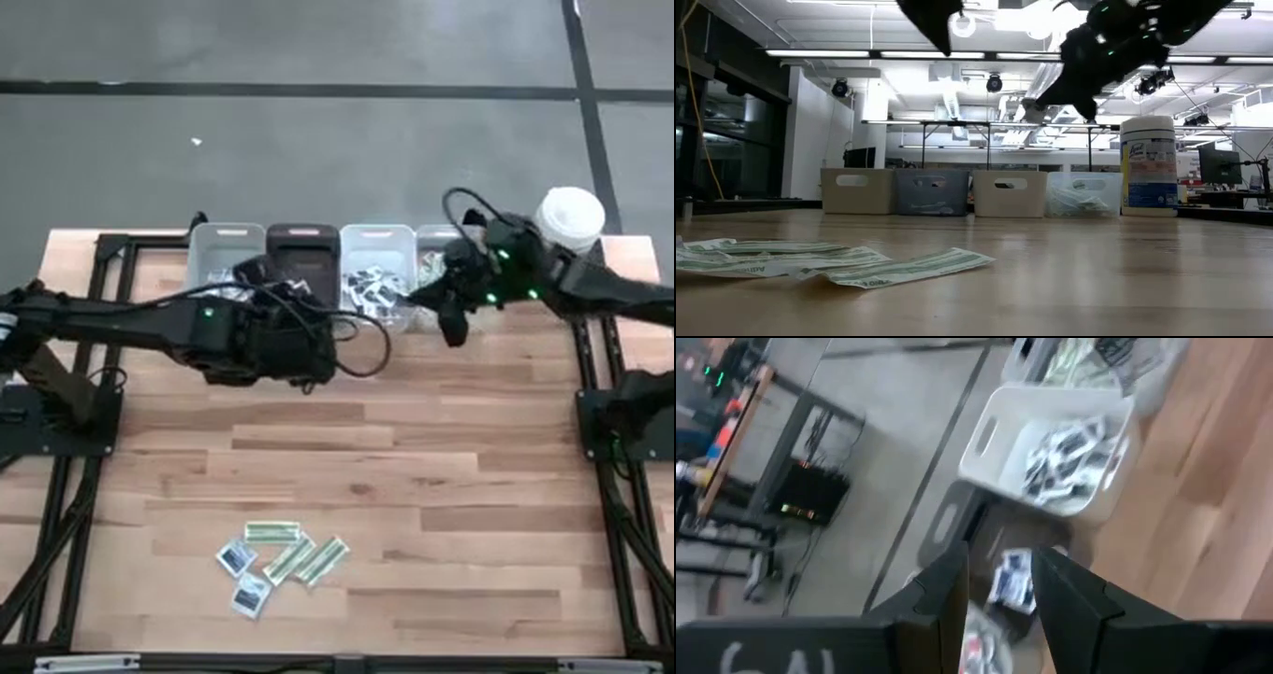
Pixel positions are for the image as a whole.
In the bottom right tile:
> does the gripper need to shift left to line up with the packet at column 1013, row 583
No.
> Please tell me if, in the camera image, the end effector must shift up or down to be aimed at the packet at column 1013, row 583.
Down.
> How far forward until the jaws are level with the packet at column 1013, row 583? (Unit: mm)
Approx. 232mm.
